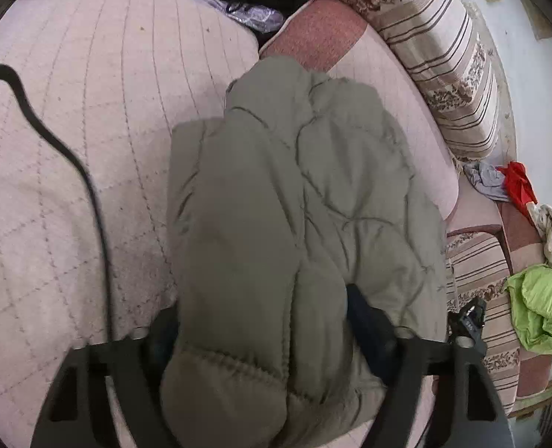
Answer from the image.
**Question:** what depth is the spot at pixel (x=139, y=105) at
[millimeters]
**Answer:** About 136mm.

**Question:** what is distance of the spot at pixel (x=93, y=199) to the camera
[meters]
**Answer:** About 0.101m.

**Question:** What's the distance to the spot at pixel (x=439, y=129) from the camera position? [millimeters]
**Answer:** About 466mm.

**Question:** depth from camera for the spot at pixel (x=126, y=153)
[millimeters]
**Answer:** About 123mm.

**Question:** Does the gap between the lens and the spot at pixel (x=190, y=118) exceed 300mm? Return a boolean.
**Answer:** False

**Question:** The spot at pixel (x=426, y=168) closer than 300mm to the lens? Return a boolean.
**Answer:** False

